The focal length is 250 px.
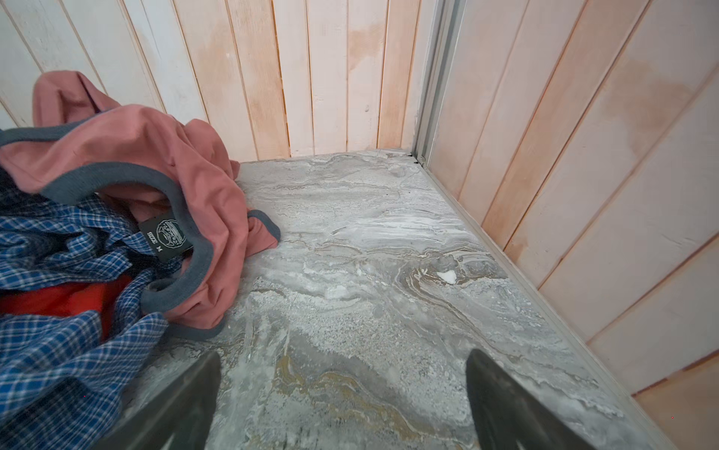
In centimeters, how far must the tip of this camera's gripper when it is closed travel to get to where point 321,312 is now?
16.7

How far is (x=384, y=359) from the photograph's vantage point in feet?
0.731

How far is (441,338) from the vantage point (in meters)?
0.237

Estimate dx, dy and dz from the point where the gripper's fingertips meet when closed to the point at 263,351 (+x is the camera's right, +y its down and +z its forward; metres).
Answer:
(-0.070, 0.060, 0.134)

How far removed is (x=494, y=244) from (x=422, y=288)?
20.2 centimetres

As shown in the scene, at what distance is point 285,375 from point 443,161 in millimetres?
460

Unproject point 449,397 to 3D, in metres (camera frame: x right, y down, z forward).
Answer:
(0.086, 0.133, 0.202)

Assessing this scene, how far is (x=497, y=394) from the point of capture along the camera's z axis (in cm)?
7.8

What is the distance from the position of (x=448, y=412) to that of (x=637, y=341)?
209 millimetres

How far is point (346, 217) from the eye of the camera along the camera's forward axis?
365 millimetres

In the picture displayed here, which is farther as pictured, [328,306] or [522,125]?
[522,125]

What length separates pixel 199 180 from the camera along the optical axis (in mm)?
237

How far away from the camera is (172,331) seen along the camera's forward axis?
22.7 cm

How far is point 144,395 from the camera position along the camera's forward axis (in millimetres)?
204

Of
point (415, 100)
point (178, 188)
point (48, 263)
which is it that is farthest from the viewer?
point (415, 100)

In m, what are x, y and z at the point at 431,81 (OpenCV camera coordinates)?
(0.169, -0.247, 0.474)

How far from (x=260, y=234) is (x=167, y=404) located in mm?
245

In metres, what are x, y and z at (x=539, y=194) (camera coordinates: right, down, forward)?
(0.255, -0.032, 0.322)

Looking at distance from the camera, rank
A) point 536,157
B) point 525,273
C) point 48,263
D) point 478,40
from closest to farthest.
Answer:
point 48,263
point 536,157
point 525,273
point 478,40

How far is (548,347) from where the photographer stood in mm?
232

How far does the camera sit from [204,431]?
0.078 metres

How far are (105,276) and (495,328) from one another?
352mm

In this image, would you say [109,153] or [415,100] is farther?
[415,100]

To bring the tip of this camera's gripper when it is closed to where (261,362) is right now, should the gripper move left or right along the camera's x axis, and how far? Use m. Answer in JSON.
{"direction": "left", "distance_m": 0.070}

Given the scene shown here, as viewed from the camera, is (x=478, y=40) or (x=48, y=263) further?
(x=478, y=40)

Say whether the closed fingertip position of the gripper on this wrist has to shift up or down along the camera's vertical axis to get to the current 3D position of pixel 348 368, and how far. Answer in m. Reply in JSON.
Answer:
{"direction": "down", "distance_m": 0.070}

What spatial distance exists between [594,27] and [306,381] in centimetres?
41.5
